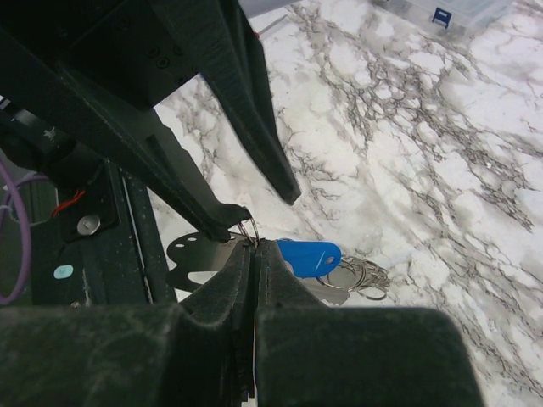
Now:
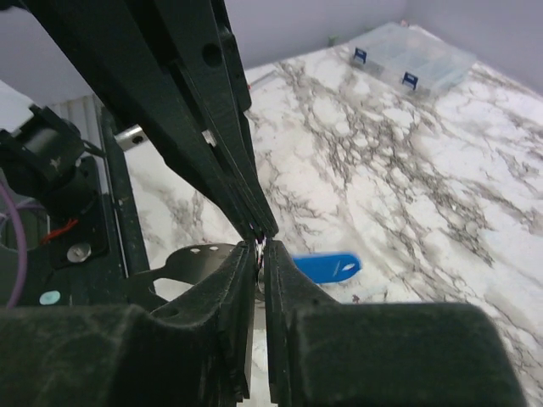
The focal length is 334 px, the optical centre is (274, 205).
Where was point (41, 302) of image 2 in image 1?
[56, 276]
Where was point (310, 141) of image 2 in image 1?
[326, 94]
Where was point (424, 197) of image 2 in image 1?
[455, 155]
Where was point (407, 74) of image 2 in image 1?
[439, 10]
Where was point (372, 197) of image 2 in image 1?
[396, 156]
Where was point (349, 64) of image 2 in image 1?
[371, 2]
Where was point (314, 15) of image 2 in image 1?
out of view
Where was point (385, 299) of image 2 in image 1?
[408, 269]
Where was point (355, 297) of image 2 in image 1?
[376, 266]
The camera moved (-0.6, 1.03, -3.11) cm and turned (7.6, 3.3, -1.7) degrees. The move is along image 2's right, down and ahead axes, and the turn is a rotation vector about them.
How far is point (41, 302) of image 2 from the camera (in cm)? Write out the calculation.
In image 1: (56, 276)
Lens distortion: small
With the camera's turn undone = (56, 276) rotated by (-7.6, -3.3, 1.7) degrees = (15, 321)
Parallax in x = 15 - 41 = -26 px
Pixels from centre = 15 - 274 = -259 px
Depth = (focal length * move right - pixels from centre * move ahead) / parallax = (334 * (-0.6) - (-259) * (-3.11)) / (-26) = (-200.4 - 805.49) / (-26) = -1005.89 / (-26) = 38.7 cm
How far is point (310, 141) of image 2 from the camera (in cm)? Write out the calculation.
In image 1: (326, 94)
Lens distortion: small
With the camera's turn undone = (326, 94) rotated by (-7.6, -3.3, 1.7) degrees = (308, 143)
Parallax in x = 308 - 310 = -2 px, too small to triangulate
Depth by eye: about 54.3 cm
